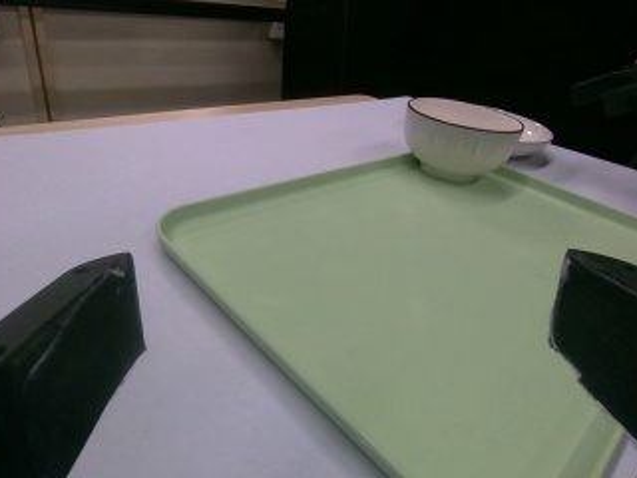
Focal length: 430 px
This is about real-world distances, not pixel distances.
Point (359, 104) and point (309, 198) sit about 365 millimeters from each other.
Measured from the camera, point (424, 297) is 271 millimeters away.
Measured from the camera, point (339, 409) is 182 millimeters away.
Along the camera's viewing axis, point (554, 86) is 791 millimeters out.
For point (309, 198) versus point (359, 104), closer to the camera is point (309, 198).
